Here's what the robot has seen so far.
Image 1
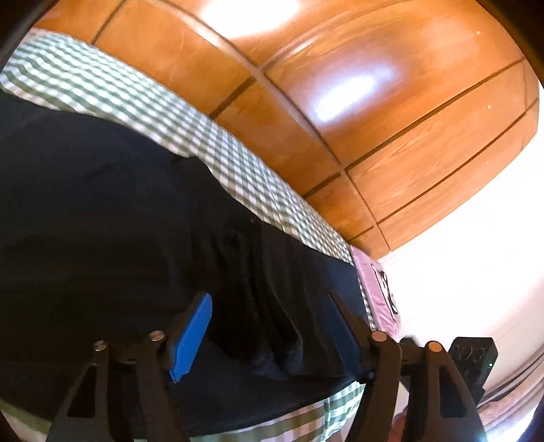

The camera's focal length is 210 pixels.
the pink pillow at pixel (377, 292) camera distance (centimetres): 61.3
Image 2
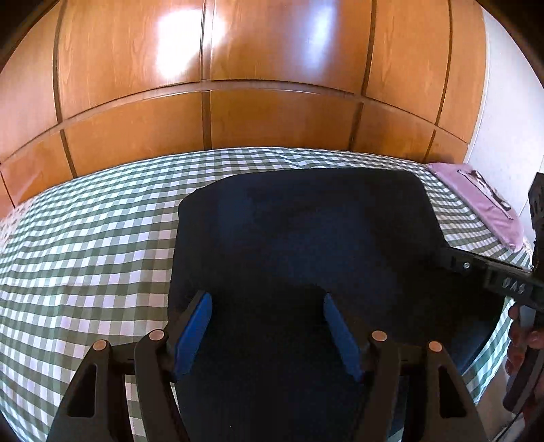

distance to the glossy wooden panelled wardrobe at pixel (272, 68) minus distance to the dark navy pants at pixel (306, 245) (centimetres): 17.4
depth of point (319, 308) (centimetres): 12.5
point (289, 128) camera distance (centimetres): 43.6
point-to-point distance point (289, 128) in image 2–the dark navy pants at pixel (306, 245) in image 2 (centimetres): 38.1
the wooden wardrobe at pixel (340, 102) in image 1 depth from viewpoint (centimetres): 40.2
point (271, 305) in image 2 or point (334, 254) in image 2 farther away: point (334, 254) in image 2
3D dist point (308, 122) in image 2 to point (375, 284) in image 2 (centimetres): 42.2
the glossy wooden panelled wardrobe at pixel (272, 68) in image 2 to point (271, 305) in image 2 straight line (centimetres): 43.7
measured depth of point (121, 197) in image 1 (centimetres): 13.3
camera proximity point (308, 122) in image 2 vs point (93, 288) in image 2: point (93, 288) in image 2
